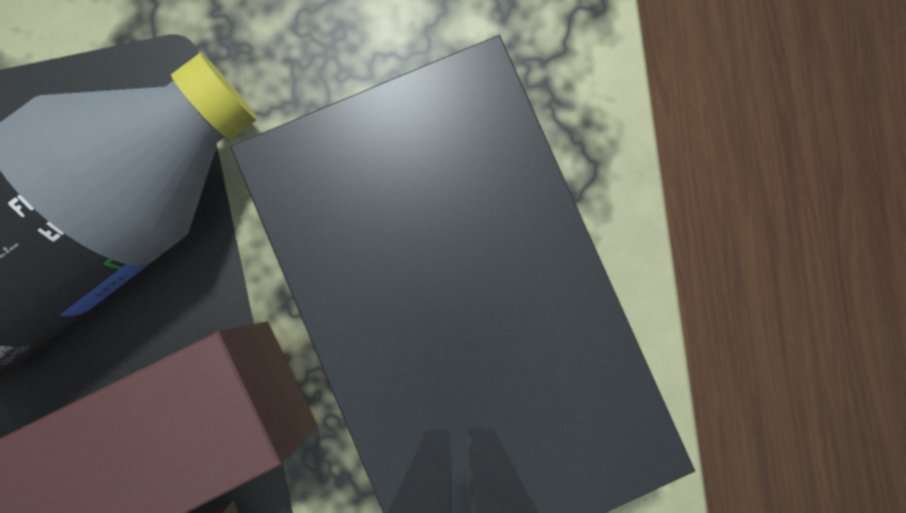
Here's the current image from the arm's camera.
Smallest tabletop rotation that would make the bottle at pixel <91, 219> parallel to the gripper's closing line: 37 deg
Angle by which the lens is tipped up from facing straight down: 3 deg
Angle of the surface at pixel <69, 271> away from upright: 32 deg
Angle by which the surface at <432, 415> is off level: 0 deg
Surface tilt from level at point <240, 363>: 90 deg
